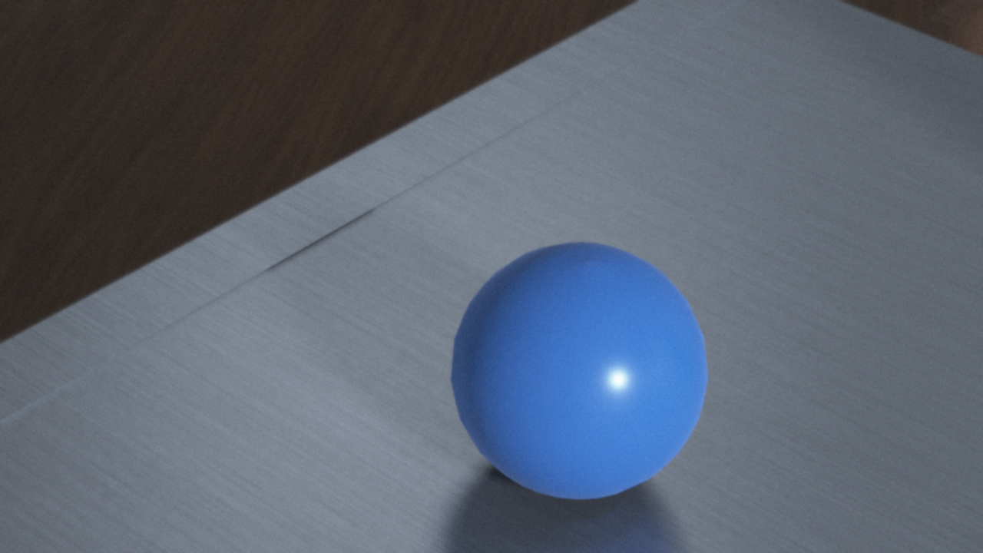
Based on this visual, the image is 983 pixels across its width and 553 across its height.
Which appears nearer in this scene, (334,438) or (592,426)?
(592,426)

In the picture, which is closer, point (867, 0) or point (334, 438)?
point (334, 438)

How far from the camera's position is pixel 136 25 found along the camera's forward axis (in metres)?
3.01

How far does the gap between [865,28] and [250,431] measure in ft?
0.72

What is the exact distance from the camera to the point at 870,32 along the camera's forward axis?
495 millimetres

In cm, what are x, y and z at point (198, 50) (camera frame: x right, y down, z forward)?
(-43.2, -33.3, 295.8)

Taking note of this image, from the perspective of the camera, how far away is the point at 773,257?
1.340 feet

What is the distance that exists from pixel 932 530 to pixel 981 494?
0.048 feet

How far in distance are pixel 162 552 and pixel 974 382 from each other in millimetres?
156

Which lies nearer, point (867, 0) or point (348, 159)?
point (348, 159)

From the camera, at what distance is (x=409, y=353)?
1.220 feet

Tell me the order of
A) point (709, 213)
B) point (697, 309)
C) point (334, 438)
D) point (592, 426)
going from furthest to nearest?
point (709, 213)
point (697, 309)
point (334, 438)
point (592, 426)

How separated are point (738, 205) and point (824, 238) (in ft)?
0.07

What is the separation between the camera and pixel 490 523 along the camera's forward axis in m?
0.34

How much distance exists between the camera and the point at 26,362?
360mm

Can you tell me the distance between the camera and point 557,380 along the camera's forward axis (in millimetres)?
315

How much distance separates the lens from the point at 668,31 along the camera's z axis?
1.596 ft

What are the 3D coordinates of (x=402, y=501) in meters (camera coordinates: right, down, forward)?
(-0.015, 0.038, 0.338)

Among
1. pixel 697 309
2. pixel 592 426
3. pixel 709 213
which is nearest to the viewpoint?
pixel 592 426

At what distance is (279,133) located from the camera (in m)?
2.78

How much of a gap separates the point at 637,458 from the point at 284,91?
8.505ft

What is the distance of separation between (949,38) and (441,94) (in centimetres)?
234.6

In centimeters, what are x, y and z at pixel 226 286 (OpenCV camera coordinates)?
(-5.1, 0.2, 38.4)
